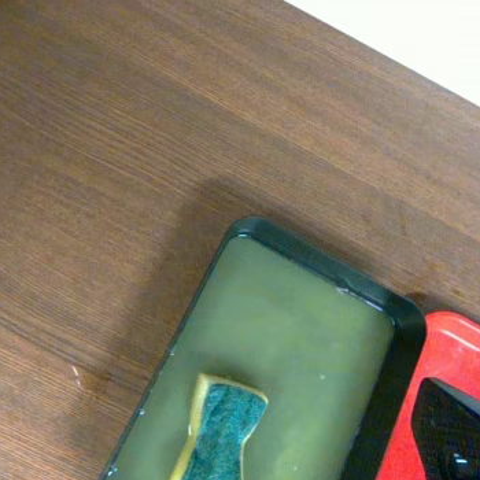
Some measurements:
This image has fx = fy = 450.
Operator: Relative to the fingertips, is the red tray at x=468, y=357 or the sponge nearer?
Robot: sponge
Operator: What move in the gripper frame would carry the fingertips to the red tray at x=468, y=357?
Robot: right by 9.9 inches / down by 7.9 inches / forward by 10.0 inches
